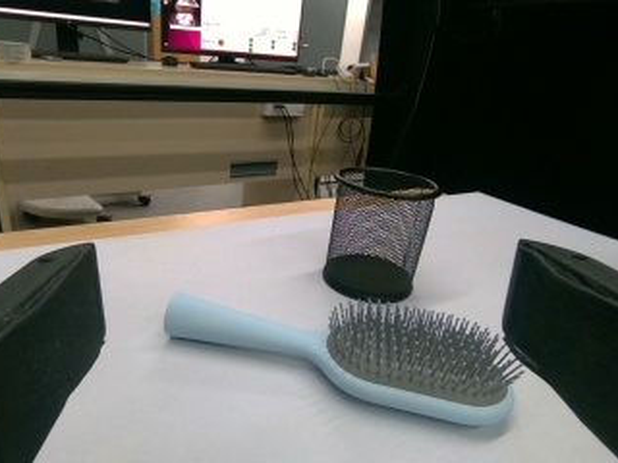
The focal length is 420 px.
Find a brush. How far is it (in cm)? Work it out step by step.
Pixel: (414, 359)
Opposite edges: (170, 300), (510, 383)
Size in the image = √((510 − 170)² + (383 − 300)²) = 350 px
True size ≈ 21.5 cm
Depth = focal length × true size ÷ size in the image = 420 × 21.5 ÷ 350 = 25.8 cm
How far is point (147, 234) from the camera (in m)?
0.456
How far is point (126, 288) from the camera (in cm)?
35.1
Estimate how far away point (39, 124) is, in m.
1.276
